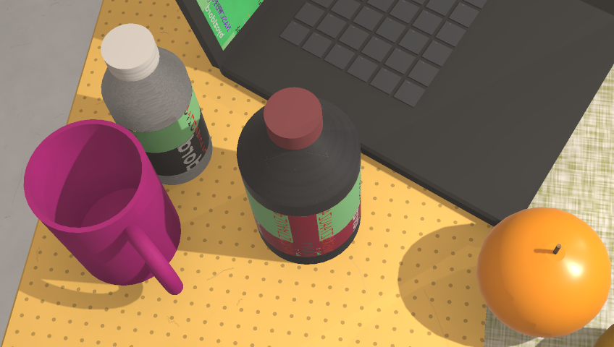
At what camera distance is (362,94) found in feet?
1.902

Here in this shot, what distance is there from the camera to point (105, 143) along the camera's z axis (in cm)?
50.8

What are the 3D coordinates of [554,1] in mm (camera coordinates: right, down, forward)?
(178, -123, 602)

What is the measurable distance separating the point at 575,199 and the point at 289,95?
0.741 ft

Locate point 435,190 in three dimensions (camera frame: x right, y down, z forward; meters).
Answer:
(0.084, 0.011, 0.551)

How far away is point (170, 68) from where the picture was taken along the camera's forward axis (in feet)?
1.599

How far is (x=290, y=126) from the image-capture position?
0.427 metres

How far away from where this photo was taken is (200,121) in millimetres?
540

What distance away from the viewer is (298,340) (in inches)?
20.60

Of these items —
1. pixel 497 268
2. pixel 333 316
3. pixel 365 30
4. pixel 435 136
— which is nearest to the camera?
pixel 497 268

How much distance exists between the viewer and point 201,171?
575 millimetres

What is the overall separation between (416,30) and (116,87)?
22.8cm

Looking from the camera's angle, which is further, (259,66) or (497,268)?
(259,66)

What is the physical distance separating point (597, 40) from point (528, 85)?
62 millimetres

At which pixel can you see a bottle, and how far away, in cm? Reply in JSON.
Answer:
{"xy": [155, 103], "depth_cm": 48.5}

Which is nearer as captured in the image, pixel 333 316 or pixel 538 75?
pixel 333 316

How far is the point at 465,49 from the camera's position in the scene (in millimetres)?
590

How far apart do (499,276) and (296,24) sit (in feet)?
0.795
